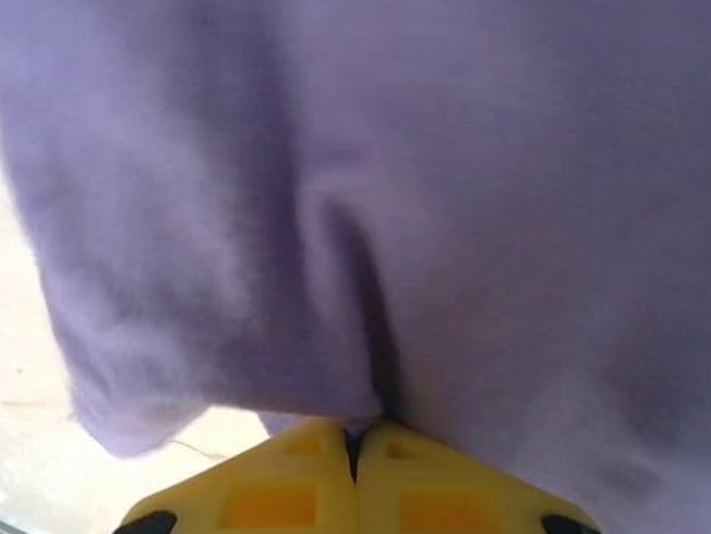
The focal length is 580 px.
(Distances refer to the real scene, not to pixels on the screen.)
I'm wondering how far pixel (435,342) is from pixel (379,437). 0.6 in
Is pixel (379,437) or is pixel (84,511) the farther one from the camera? pixel (84,511)
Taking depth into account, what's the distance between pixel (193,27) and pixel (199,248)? 1.2 in
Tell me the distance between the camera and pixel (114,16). 2.8 in
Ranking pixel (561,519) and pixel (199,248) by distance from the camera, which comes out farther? pixel (199,248)
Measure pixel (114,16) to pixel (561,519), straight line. 3.1 in
